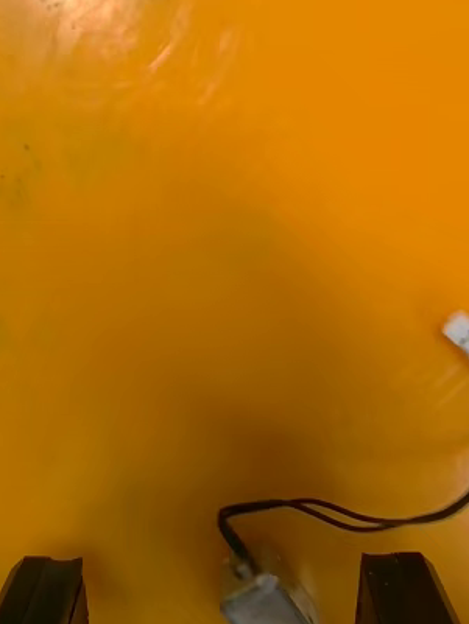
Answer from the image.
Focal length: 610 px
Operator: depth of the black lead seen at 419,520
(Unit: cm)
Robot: ~11.7 cm
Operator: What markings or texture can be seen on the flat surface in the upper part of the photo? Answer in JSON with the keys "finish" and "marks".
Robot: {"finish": "smooth and glossy", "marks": "bright streaky reflections near the top left and a few small dark specks near the left edge"}
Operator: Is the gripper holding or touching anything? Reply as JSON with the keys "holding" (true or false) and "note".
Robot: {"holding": false, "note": "The two dark fingers are apart, and nothing is seen gripped between them."}
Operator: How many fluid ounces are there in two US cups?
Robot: 16 fluid ounces
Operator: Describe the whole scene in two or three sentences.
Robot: A shiny orange-yellow surface fills most of the view, with a soft shadow across its lower middle. Near the bottom is a small silvery, metallic-looking object with thin black wires that run off to the right, and part of a small whitish object shows at the right edge. Two dark gripper fingers are visible in the bottom corners.
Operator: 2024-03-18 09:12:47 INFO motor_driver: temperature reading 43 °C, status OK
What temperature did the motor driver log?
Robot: The motor driver logged a temperature of 43 °C.
